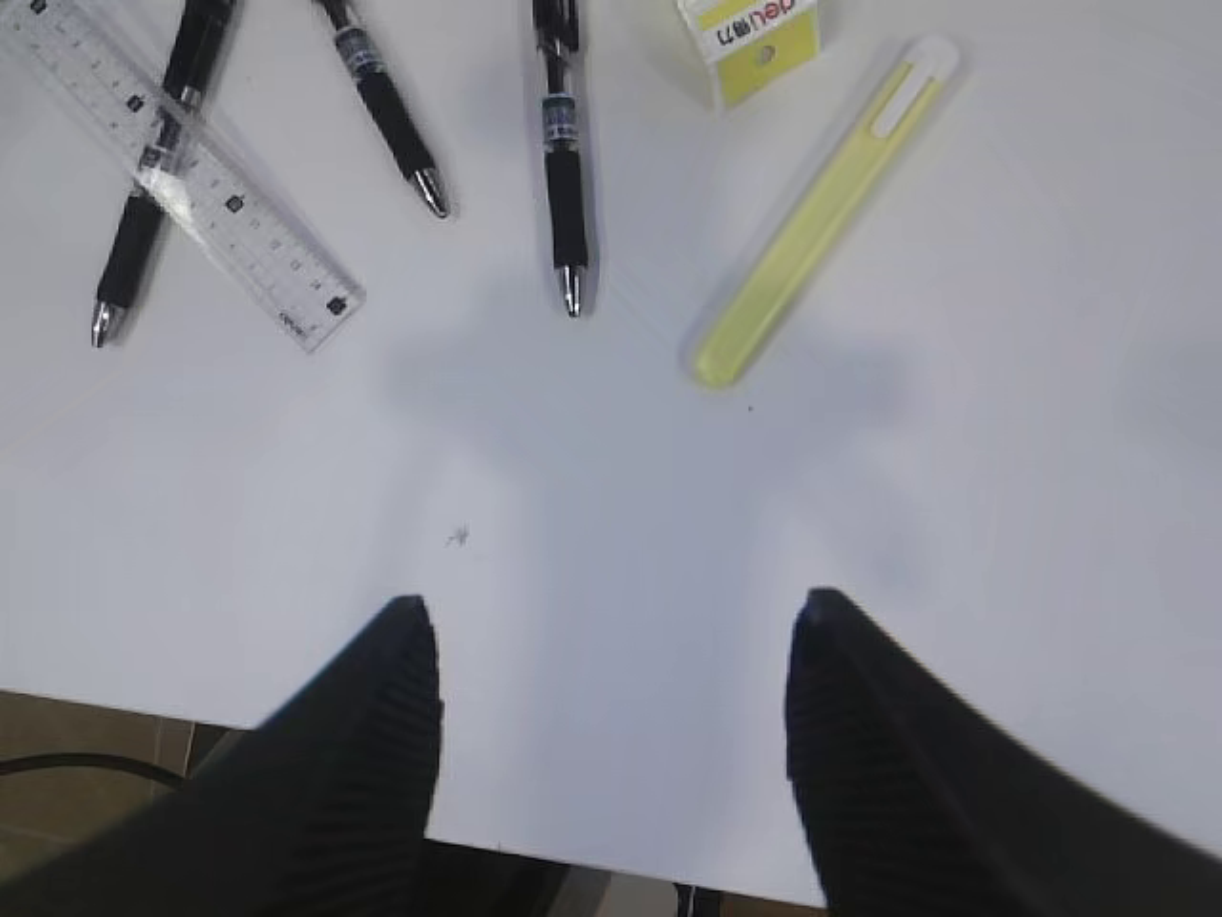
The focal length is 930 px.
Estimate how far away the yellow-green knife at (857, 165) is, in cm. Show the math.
Physical span ~ 12.8 cm
Edges: (705, 382), (946, 40)
Span in pixels = sqrt((946 - 705)**2 + (382 - 40)**2) = 418 px
Distance from the camera = focal length * physical span / span in pixels = 930 * 12.8 / 418 = 28.5 cm
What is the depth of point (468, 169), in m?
0.32
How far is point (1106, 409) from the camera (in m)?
0.28
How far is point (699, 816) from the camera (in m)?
0.29
